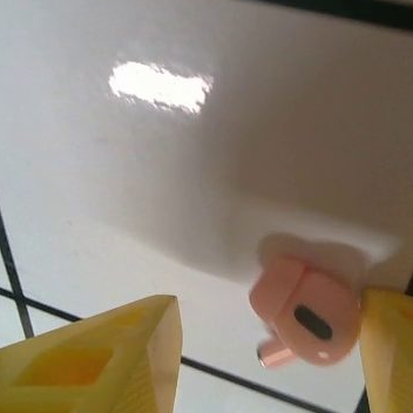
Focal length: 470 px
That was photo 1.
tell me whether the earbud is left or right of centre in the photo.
right
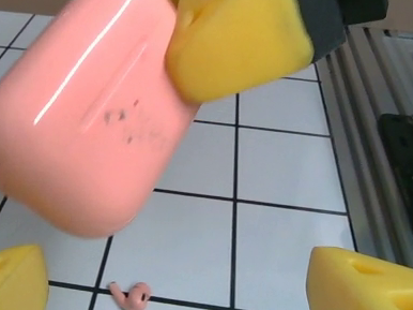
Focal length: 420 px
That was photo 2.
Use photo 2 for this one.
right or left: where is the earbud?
left
